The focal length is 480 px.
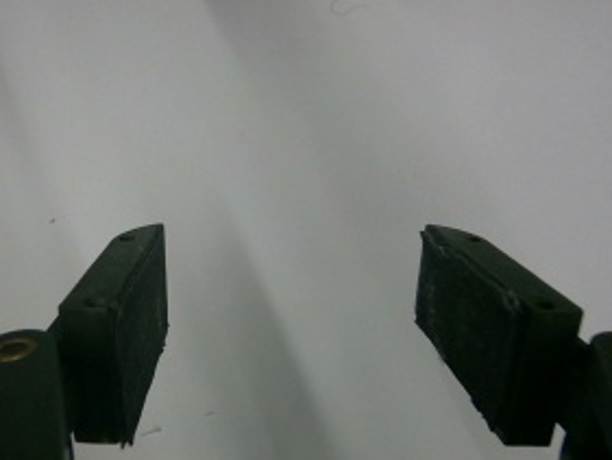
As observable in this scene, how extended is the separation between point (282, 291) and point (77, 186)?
81 millimetres

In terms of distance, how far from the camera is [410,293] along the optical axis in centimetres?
17.0

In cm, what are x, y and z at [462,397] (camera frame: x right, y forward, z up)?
(5.2, 16.4, -5.6)

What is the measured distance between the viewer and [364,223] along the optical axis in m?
0.173

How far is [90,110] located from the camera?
16.7 centimetres

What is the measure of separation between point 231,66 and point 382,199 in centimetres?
7.6

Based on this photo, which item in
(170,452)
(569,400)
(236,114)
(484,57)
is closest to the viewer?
(569,400)

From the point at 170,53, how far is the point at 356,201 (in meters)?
0.091

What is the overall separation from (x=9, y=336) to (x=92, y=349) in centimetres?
1.3

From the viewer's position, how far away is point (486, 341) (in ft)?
0.269

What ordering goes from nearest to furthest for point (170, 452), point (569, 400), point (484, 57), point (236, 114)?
point (569, 400) < point (170, 452) < point (236, 114) < point (484, 57)

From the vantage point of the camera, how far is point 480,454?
0.160 meters

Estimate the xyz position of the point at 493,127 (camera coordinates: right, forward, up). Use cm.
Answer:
(7.2, 19.1, 4.0)

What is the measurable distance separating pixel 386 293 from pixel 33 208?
0.415ft

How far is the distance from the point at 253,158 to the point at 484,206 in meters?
0.087

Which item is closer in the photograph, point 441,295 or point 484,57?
point 441,295

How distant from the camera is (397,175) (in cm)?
18.0

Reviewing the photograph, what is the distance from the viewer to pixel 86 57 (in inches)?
6.75

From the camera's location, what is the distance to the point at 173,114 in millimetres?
172

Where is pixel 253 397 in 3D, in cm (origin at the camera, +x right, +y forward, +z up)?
(-1.7, 15.3, -5.5)

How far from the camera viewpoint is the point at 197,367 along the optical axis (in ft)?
0.500

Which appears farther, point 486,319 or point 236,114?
point 236,114

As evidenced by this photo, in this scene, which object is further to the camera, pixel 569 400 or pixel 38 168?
pixel 38 168
